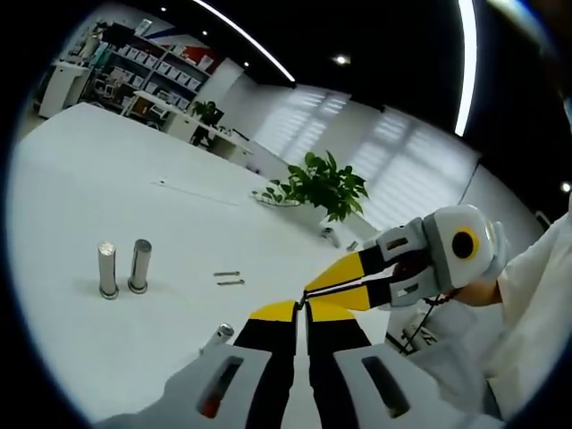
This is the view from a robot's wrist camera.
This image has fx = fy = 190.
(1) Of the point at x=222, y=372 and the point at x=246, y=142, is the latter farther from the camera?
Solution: yes
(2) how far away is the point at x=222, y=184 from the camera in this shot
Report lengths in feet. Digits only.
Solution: 2.1
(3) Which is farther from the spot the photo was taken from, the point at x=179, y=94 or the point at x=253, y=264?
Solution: point at x=179, y=94
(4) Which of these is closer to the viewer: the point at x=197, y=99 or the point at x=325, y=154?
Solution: point at x=325, y=154
